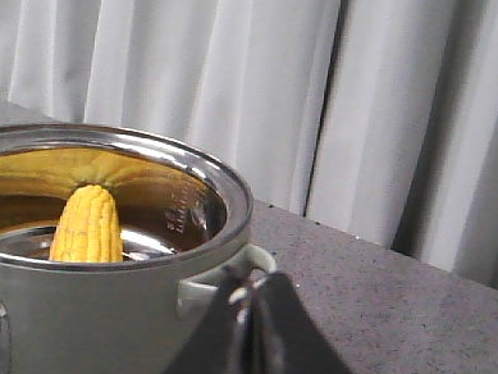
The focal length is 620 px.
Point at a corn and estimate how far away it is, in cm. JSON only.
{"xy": [88, 235], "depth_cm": 44.9}
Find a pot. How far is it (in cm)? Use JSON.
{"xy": [22, 343], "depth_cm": 34.0}
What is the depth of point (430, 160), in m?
0.733
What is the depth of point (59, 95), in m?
0.955
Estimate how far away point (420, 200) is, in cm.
74.7
